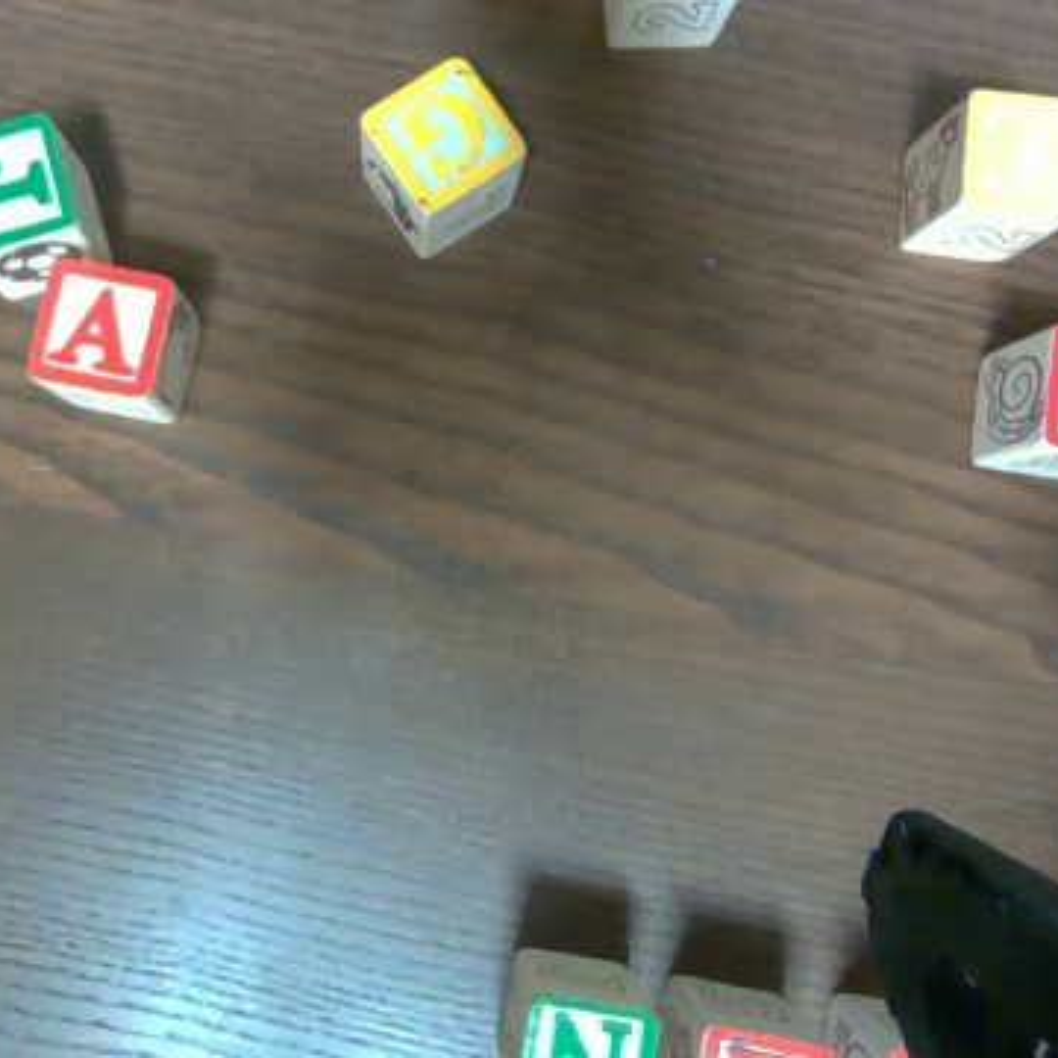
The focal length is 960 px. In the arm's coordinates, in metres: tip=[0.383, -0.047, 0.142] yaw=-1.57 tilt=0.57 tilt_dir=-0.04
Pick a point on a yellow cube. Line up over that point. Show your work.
Yellow cube: at (442, 154)
Where the gripper would land: (378, 726)
Error right in the image ~ 0.013 m
Error up in the image ~ 0.137 m
Image right, in the arm's axes = (cos(yaw), sin(yaw)) = (cos(-1.57), sin(-1.57)) = (0.001, -1.000)
Image up, in the arm's axes = (-sin(yaw), cos(yaw)) = (1.000, 0.001)
Move = error right * image right + error up * image up = 0.013 * (0.001, -1.000) + 0.137 * (1.000, 0.001) = (0.137, -0.013) m
New position = tip + move = (0.383, -0.047) + (0.137, -0.013) = (0.520, -0.060) m
Length of the move = sqrt(0.137**2 + (-0.013)**2) = 0.138 m
Lined up before moving (within 0.02 m)? 0.138 >= 0.02, so no
